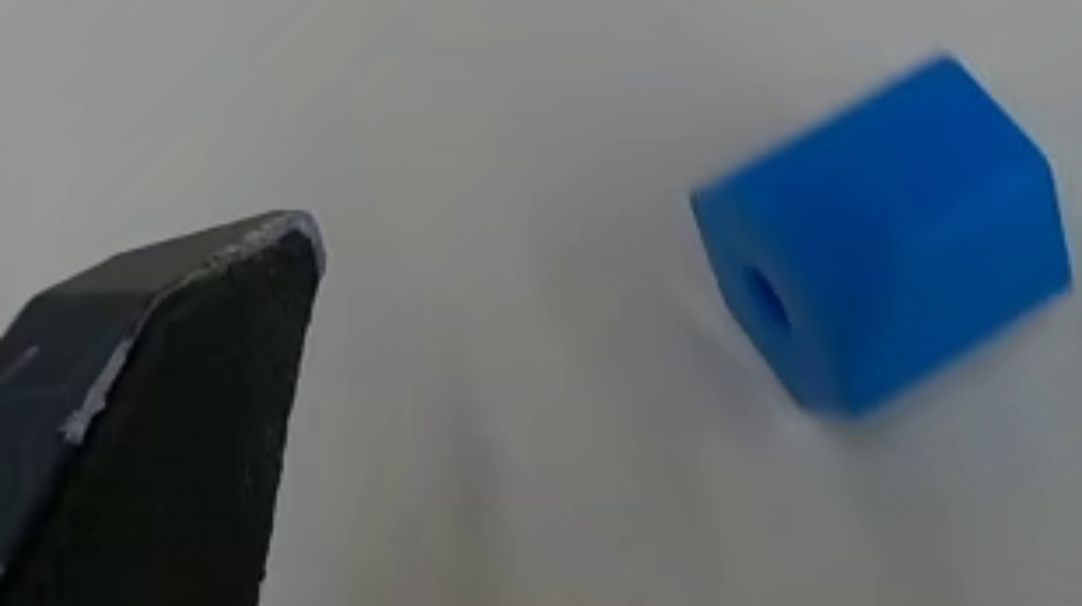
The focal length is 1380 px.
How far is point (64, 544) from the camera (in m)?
0.061
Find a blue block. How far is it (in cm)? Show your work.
Location: (884, 232)
Edge pixels: (743, 326), (1037, 149)
Span in pixels = sqrt((1037 - 743)**2 + (326 - 149)**2) = 343 px
Real span ~ 3.6 cm
Depth = focal length * real span / span in pixels = 1380 * 3.6 / 343 = 14.5 cm
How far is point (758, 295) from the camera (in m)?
0.145
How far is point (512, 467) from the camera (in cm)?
14.5
